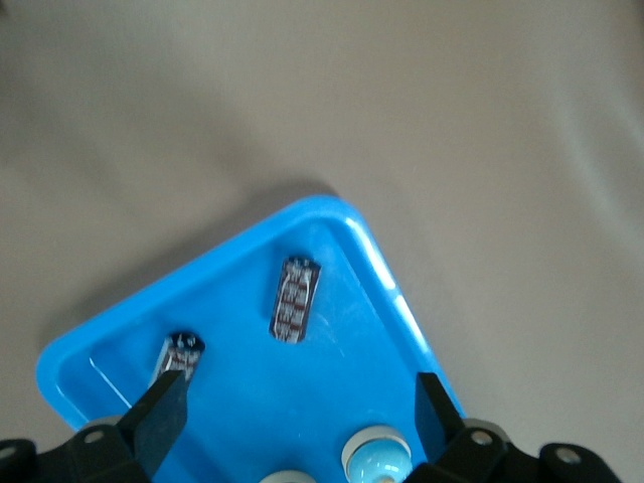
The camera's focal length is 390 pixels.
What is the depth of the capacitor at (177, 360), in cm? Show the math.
Physical span ≈ 2.8 cm
Endpoints: (160, 353), (196, 368)
Span in the image = √((196 − 160)² + (368 − 353)²) = 39 px
Depth = focal length × physical span / span in the image = 390 × 2.8 / 39 = 28.0 cm
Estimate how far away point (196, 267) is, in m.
0.26
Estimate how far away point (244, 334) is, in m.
0.32
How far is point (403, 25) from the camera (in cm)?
27.6
